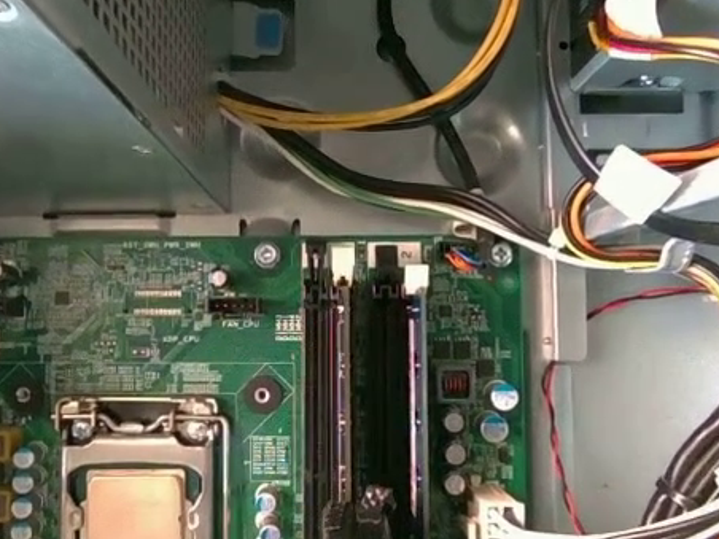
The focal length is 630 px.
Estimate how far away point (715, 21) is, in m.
0.153
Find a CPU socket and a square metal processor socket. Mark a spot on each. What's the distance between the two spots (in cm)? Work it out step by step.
CPU socket: pixel (145, 460), depth ≈ 18.9 cm
Square metal processor socket: pixel (134, 507), depth ≈ 18.7 cm
Gap in the image plane ≈ 1.4 cm
Depth gap = 18.9 − 18.7 = 0.2 cm
Straight-line distance = √(gap in the image plane² + depth gap²) = √(1.4² + 0.2²) = 1.4 cm
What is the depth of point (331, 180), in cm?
19.1
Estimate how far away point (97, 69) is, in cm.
9.3
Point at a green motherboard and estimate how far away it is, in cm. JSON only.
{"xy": [56, 426], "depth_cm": 19.1}
